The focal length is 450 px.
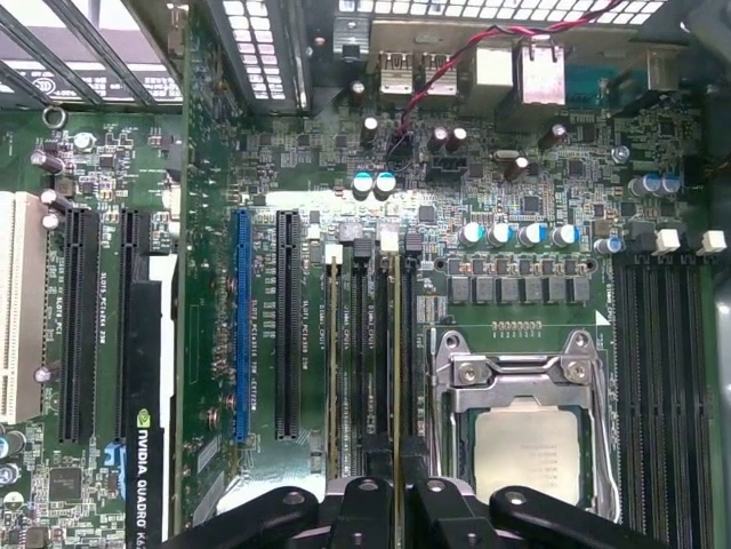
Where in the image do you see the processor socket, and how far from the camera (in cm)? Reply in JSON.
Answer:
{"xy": [523, 440], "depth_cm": 18.2}

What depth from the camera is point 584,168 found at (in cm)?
19.9

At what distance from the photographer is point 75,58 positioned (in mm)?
151

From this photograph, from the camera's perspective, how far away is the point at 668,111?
0.671 feet

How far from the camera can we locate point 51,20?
0.130 metres

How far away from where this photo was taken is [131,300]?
0.377 ft

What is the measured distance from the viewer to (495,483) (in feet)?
0.591

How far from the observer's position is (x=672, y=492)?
0.189m

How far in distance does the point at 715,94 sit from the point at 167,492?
0.856ft

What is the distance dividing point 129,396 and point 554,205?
6.94 inches

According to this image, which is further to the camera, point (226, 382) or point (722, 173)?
point (722, 173)

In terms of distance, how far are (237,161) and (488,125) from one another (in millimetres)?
109

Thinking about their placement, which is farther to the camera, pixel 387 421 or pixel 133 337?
pixel 387 421

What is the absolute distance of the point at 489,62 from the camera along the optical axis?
170mm

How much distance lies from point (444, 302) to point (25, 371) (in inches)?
6.46

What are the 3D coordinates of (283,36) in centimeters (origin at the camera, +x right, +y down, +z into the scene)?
(-2.4, -7.5, 13.7)

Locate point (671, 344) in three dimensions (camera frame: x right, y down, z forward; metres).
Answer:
(0.131, 0.027, 0.191)

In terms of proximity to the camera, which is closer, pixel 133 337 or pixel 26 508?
pixel 133 337
